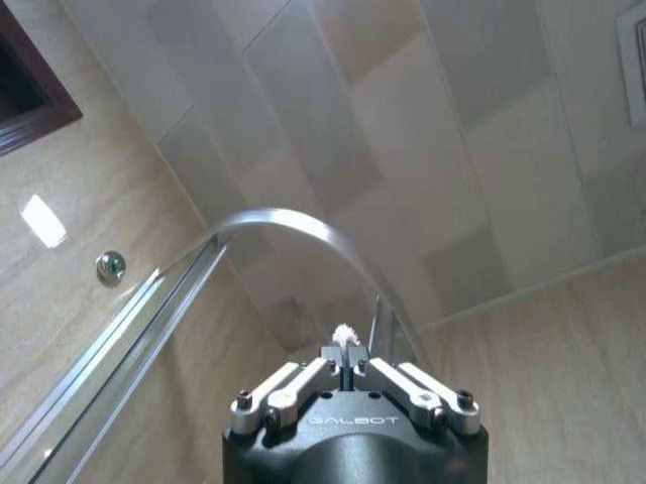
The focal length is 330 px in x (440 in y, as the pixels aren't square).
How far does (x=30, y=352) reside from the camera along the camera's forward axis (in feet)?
3.308

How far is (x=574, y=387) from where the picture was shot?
1.078 m

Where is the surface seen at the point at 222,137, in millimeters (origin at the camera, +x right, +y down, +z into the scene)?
(-454, -368, 1445)

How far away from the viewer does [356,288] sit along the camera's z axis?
5.298ft

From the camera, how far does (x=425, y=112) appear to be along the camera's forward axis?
1211 millimetres

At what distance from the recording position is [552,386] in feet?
3.675

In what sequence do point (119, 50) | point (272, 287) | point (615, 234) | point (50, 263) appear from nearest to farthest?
point (50, 263)
point (615, 234)
point (119, 50)
point (272, 287)

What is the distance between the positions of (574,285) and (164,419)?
1.667 m

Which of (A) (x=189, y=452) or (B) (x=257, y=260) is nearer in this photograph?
(A) (x=189, y=452)

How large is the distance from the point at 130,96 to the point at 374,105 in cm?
109.2

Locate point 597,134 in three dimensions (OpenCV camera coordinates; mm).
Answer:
(928, -295, 1122)

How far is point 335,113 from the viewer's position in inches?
50.62

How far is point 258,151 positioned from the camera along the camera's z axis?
1.431m

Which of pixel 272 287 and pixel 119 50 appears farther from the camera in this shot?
pixel 272 287

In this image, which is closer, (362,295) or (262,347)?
(362,295)

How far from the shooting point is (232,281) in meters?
1.741

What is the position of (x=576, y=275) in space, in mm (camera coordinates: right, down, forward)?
(1014, 81, 1324)

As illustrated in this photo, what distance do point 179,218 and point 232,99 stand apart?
518mm

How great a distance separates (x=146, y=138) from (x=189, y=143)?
0.219 m

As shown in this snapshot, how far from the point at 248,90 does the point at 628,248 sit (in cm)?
154.2

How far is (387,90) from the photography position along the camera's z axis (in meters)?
1.208

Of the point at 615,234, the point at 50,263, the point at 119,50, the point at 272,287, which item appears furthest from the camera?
the point at 272,287

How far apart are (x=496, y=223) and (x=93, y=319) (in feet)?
5.061
